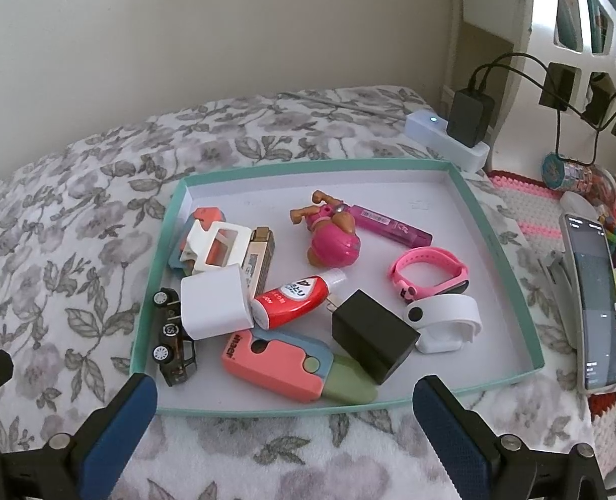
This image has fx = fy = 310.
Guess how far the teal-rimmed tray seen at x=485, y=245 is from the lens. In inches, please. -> 10.1
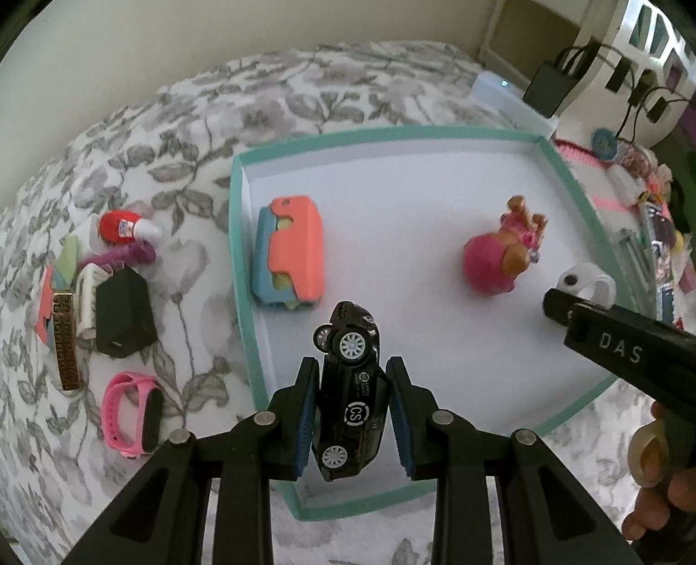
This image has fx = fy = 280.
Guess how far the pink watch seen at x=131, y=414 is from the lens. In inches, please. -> 5.5
